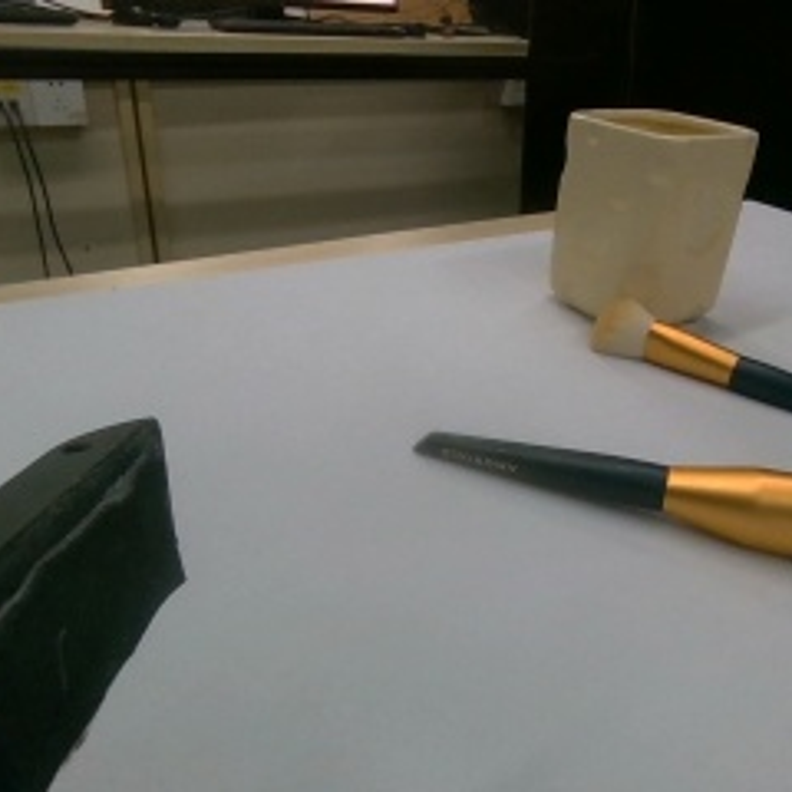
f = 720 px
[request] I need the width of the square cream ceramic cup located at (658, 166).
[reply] 3.8 inches or so.
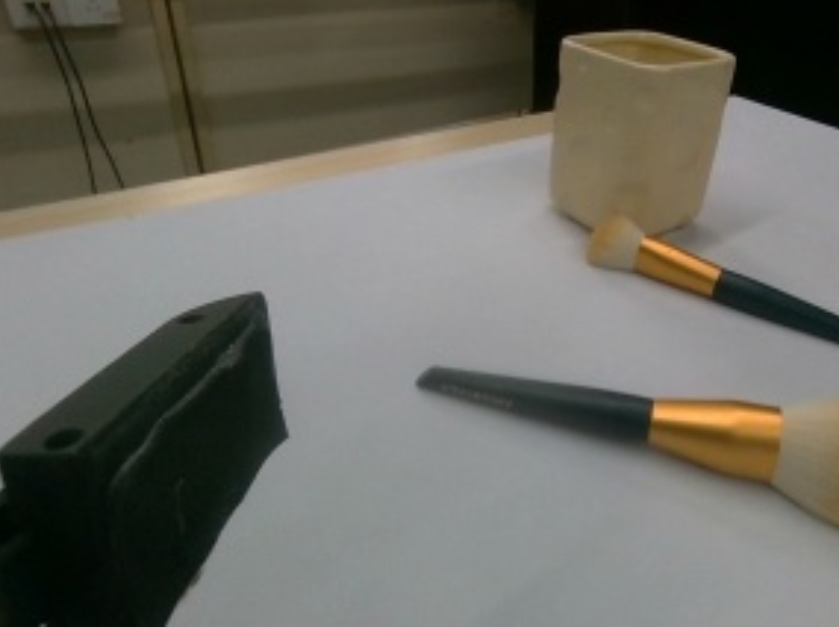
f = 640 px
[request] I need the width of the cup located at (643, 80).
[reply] 3.9 inches or so.
